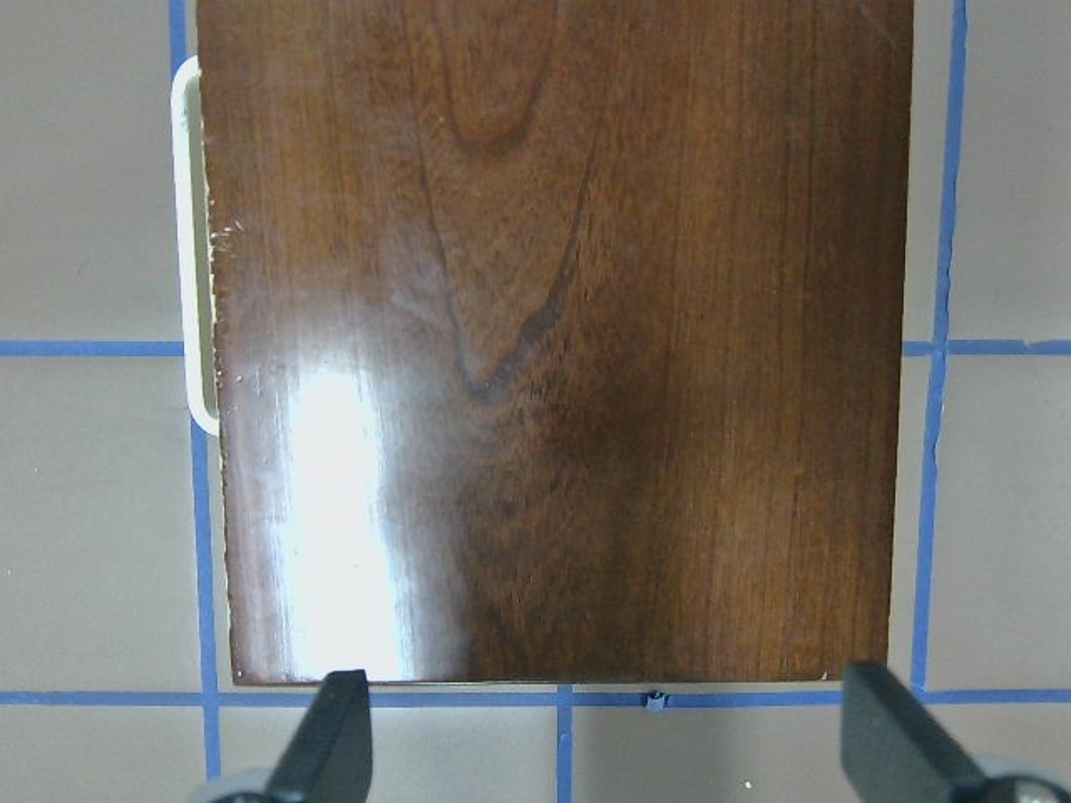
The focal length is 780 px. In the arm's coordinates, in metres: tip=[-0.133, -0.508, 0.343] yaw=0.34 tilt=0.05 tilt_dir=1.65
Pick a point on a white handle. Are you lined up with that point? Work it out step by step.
White handle: pixel (188, 246)
Where the gripper would land: (571, 529)
Error right in the picture: about -0.171 m
Error up in the picture: about 0.120 m
Picture right, in the arm's axes = (cos(yaw), sin(yaw)) = (cos(0.34), sin(0.34)) = (0.943, 0.333)
Picture up, in the arm's axes = (-sin(yaw), cos(yaw)) = (-0.333, 0.943)
Move = error right * picture right + error up * picture up = -0.171 * (0.943, 0.333) + 0.120 * (-0.333, 0.943) = (-0.201, 0.056) m
Goal = tip + move = (-0.133, -0.508) + (-0.201, 0.056) = (-0.334, -0.452) m
Length of the move = sqrt((-0.201)^2 + 0.056^2) = 0.209 m
Lined up (within 0.02 m)? 0.209 >= 0.02, so no
